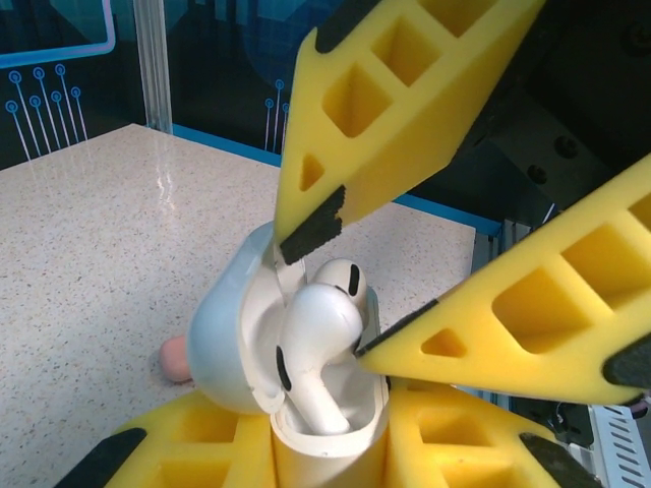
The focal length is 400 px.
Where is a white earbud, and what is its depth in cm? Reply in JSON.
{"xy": [321, 329], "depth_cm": 6.9}
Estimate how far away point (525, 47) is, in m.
0.074
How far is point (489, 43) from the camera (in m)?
0.061
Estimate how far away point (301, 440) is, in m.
0.063
